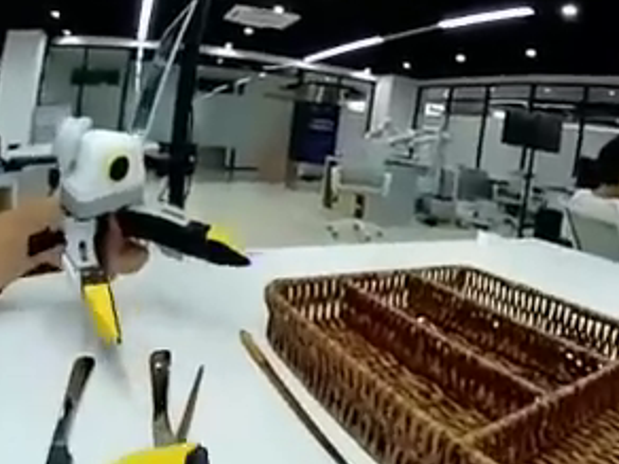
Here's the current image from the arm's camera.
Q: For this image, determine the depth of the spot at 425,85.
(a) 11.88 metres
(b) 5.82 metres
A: (b) 5.82 metres
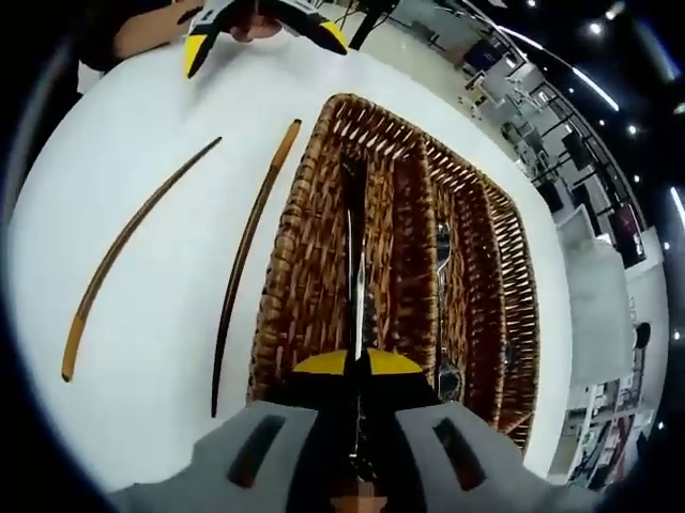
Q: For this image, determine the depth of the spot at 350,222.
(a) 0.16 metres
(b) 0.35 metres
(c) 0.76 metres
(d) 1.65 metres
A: (a) 0.16 metres
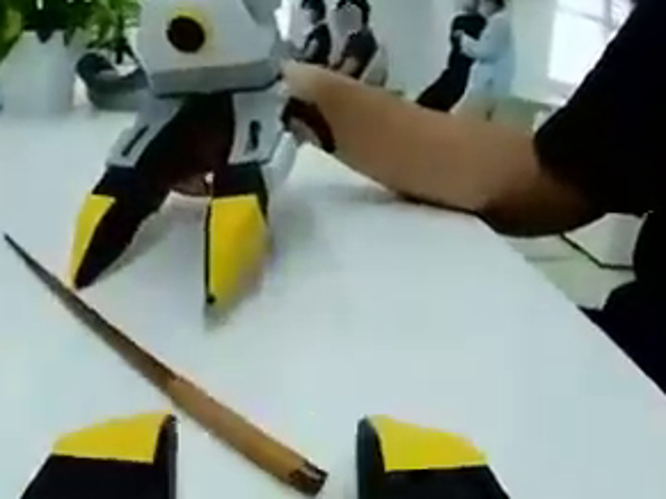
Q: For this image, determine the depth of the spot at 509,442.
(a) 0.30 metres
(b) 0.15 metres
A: (b) 0.15 metres
